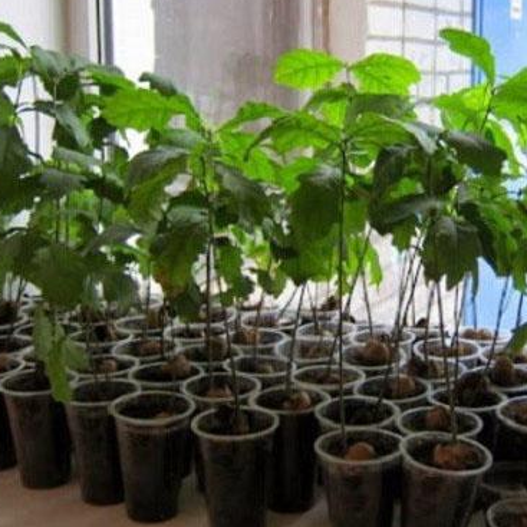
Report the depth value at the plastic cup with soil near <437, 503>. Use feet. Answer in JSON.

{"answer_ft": 4}

